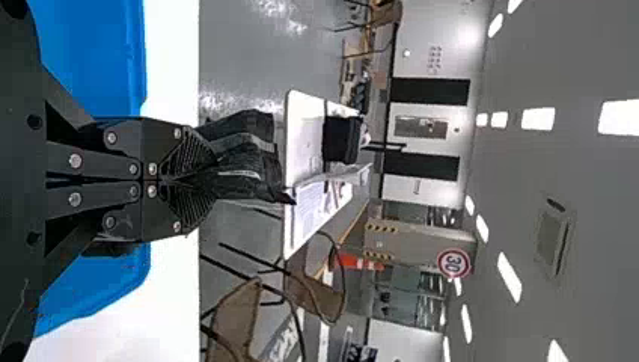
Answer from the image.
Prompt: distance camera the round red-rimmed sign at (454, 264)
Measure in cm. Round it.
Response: I'd say 487 centimeters.

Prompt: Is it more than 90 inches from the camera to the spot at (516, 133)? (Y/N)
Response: Y

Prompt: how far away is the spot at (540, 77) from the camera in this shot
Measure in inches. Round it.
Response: 179 inches from the camera.

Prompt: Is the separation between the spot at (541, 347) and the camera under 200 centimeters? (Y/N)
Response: N

